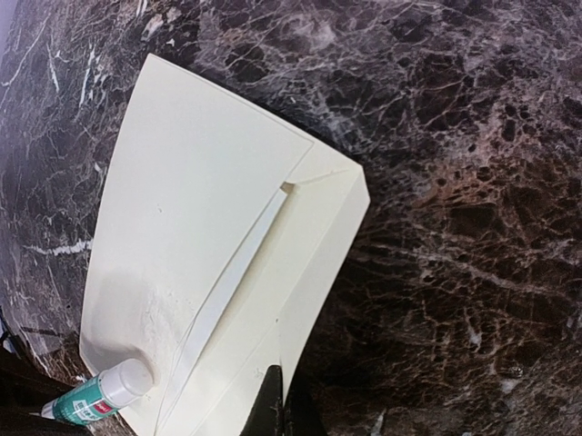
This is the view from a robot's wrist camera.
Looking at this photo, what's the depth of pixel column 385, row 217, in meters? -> I'd estimate 0.08 m.
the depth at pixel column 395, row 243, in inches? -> Its depth is about 3 in.
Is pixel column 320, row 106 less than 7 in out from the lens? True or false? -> true
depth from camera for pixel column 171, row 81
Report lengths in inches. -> 5 in.
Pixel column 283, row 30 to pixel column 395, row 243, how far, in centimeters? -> It's about 8 cm.
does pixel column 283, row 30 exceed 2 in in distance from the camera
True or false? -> true
